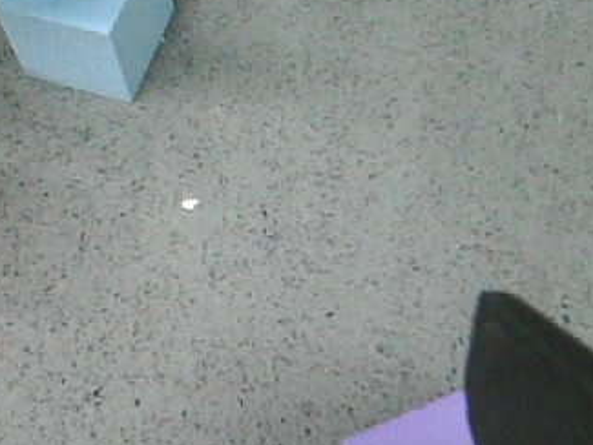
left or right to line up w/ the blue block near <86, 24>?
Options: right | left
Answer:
left
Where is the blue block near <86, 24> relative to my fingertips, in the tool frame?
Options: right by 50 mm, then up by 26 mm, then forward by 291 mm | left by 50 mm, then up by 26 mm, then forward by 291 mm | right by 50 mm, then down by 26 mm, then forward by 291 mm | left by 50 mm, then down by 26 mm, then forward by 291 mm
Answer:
left by 50 mm, then down by 26 mm, then forward by 291 mm
